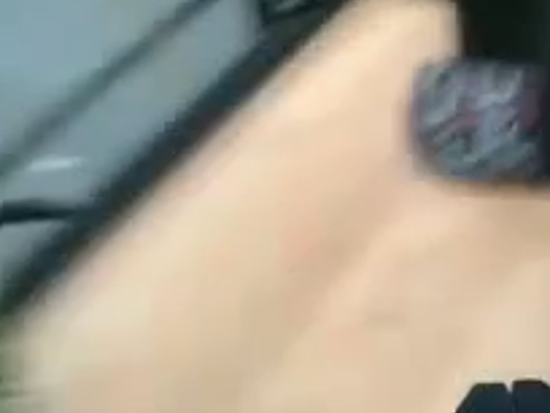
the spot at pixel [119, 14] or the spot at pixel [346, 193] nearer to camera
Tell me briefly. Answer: The spot at pixel [346, 193] sits closer.
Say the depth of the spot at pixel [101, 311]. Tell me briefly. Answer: 55.2 cm.
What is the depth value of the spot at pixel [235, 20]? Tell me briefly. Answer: Looks like 231.6 cm.
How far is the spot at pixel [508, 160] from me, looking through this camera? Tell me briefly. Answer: The depth is 24.8 cm.
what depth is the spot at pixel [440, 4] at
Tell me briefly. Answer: The depth is 72.3 cm.
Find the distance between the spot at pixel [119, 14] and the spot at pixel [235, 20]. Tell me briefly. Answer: I get 31.9 cm.
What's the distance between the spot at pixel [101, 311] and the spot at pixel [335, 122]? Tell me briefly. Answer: Estimated: 21.3 cm.
